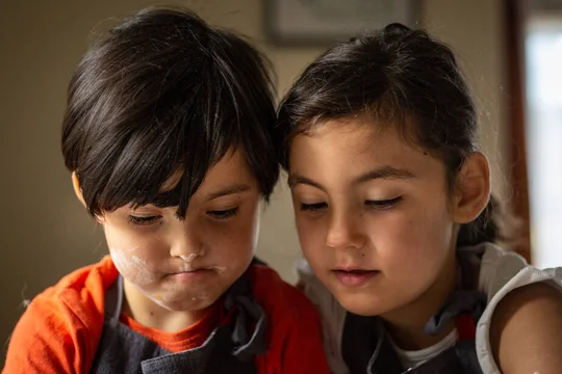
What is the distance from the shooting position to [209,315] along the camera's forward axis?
3.25 feet

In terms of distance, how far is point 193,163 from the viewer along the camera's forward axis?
82cm

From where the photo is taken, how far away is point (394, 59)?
0.94m

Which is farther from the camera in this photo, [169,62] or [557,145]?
[557,145]

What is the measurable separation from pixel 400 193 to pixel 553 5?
2066mm

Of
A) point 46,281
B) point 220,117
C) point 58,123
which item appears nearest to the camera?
point 220,117

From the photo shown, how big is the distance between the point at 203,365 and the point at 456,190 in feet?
1.36

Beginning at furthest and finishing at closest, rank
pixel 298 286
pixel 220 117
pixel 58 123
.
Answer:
pixel 58 123 → pixel 298 286 → pixel 220 117

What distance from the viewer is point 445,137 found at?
925 millimetres

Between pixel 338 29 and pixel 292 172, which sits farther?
pixel 338 29

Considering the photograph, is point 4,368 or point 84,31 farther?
point 84,31

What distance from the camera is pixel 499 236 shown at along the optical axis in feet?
3.87

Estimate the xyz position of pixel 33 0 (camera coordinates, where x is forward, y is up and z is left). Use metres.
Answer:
(2.31, 0.61, 0.81)

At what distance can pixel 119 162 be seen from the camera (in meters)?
0.82

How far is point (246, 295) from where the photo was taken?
3.28 ft

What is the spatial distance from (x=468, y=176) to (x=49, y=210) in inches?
63.0

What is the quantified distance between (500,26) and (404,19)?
1.22 ft

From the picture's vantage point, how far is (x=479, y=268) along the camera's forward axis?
105 cm

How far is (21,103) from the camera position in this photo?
7.45 feet

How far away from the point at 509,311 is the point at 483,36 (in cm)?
183

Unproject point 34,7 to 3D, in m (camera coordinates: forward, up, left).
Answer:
(2.31, 0.59, 0.81)

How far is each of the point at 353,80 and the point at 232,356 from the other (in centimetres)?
41

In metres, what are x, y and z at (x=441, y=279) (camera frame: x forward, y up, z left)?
(1.03, -0.14, -0.24)
